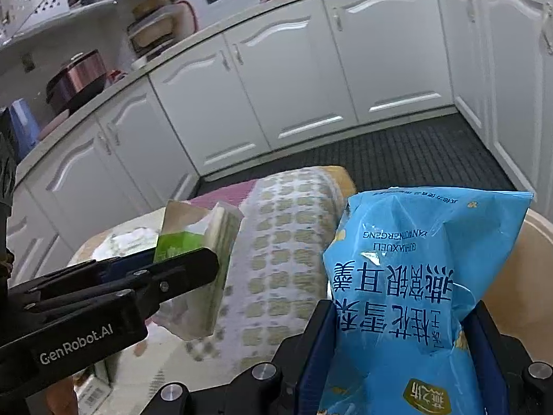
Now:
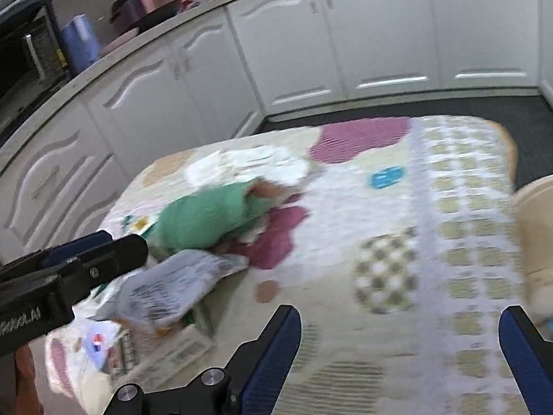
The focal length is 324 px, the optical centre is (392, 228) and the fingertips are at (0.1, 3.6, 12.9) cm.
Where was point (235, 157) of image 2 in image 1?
[119, 241]
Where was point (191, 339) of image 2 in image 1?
[93, 386]
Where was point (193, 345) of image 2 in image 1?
[96, 391]
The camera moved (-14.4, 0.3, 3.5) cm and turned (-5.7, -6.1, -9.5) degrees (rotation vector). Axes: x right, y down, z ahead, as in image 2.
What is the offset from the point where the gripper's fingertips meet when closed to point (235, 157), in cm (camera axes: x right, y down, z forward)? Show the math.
In image 1: (119, 241)
Lens distortion: too large to triangulate
Depth by eye ≈ 30.2 cm
Right of the camera ≈ -16.4 cm
Down from the camera ≈ -7.4 cm
From the fingertips = (right, down, depth) - fingertips = (-16.4, -7.4, 30.2) - (0.1, 3.6, 12.9) = (-16.5, -11.0, 17.3) cm
Would the fingertips close on that exact spot? no
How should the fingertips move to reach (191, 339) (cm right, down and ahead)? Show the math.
In image 1: (93, 386)
Lens distortion: too large to triangulate
Depth by eye ≈ 19.6 cm
Right of the camera ≈ -14.9 cm
Down from the camera ≈ 8.2 cm
From the fingertips = (right, down, depth) - fingertips = (-14.9, 8.2, 19.6) - (0.1, 3.6, 12.9) = (-15.0, 4.6, 6.7) cm
Would the fingertips close on that exact spot? no
